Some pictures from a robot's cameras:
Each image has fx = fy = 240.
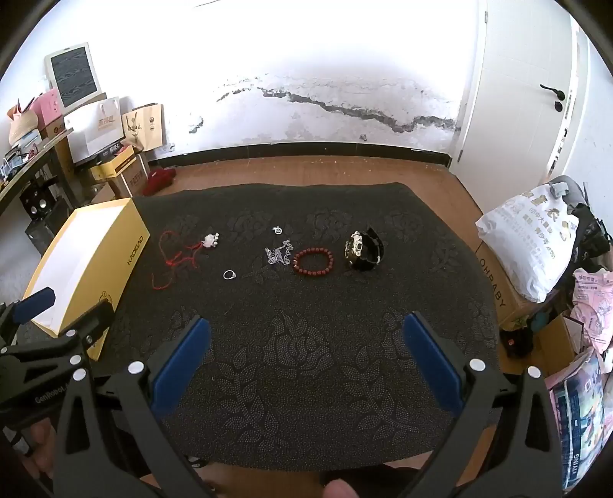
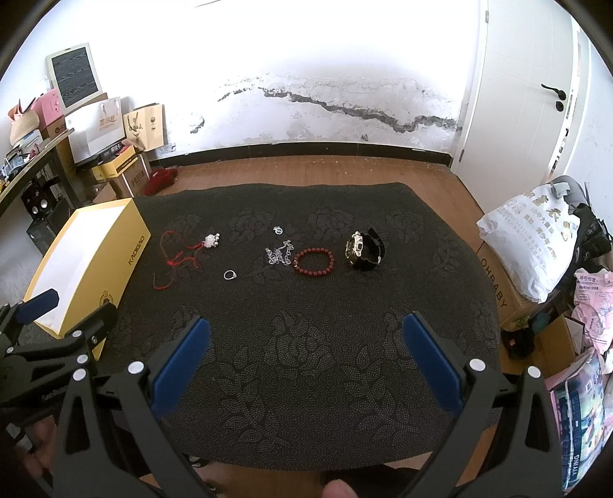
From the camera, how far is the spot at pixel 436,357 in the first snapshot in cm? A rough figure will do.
7cm.
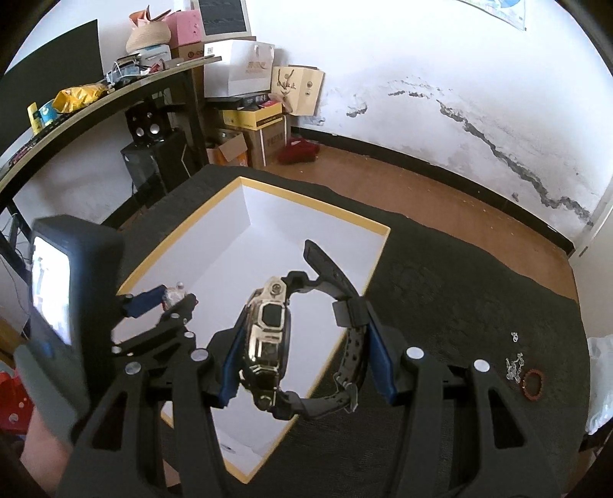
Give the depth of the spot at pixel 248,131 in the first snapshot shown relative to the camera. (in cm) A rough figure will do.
147cm.
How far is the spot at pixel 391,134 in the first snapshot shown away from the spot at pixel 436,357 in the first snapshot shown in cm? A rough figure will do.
177cm.
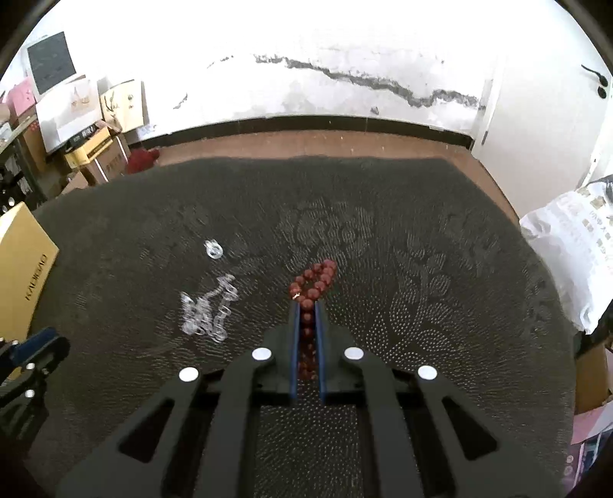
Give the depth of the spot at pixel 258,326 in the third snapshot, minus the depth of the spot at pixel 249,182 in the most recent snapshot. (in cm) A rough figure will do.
-19cm.
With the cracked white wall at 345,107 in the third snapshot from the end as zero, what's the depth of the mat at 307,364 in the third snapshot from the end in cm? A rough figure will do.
-108cm.
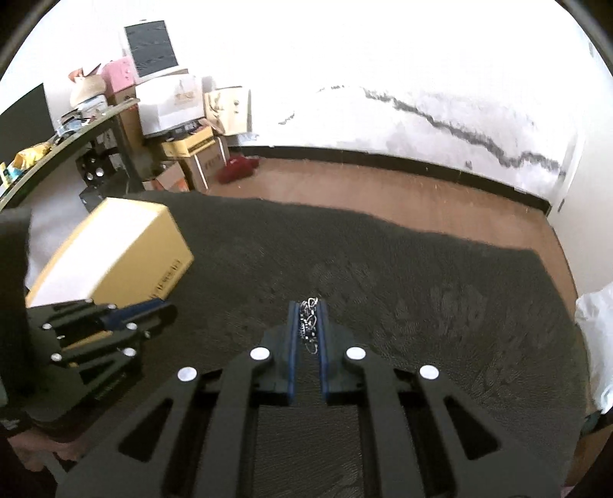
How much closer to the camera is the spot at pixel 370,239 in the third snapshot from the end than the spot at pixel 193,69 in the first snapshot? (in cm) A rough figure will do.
77cm.
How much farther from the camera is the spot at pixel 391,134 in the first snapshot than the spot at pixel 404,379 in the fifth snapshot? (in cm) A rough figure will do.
143cm.
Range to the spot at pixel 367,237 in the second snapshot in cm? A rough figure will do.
39cm.
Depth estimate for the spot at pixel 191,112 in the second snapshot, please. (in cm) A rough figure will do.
131cm.
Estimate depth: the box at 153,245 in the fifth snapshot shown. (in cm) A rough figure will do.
27cm.
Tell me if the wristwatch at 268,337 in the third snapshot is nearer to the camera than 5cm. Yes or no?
No.
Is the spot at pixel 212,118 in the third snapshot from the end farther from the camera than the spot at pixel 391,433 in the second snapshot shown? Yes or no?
Yes.
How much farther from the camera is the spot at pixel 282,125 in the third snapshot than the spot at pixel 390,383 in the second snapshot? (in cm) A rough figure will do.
105cm.
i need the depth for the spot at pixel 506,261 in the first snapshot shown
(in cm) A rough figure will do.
59cm.
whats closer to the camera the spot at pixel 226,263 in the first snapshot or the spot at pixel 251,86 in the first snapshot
The spot at pixel 226,263 in the first snapshot.
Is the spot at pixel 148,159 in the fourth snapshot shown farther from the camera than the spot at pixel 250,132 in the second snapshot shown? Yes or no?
No.
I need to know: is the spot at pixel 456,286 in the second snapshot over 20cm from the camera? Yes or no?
Yes.
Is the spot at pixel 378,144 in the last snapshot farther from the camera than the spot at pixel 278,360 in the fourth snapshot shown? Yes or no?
Yes.
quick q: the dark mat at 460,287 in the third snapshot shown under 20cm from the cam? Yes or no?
No.
